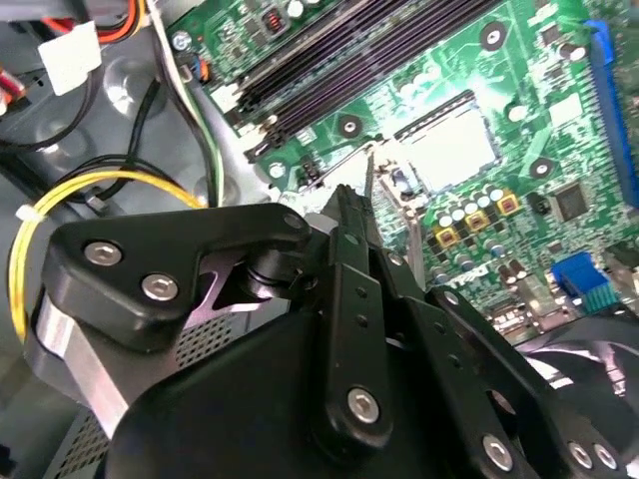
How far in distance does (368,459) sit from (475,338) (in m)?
0.059

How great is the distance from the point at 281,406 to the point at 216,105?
16.1 centimetres

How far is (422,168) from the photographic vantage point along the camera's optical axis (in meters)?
0.203

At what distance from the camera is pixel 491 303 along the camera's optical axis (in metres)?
0.259

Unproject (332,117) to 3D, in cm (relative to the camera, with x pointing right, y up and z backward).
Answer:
(0.7, 5.9, -19.5)

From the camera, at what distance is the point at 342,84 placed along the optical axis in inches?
7.21

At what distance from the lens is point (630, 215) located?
0.226m

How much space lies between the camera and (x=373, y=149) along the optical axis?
0.663 feet

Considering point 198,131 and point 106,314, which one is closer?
point 106,314

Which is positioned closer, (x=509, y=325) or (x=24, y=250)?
(x=24, y=250)

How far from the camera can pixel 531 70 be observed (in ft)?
0.608

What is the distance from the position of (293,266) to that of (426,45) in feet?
0.417

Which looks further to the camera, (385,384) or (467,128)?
(467,128)

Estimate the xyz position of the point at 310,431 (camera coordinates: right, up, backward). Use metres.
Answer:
(-0.001, -0.031, -0.063)

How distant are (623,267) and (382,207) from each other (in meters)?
0.145

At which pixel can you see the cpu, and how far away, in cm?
[452, 150], 19.9 cm

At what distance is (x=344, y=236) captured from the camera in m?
0.118

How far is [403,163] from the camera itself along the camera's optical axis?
0.671 feet
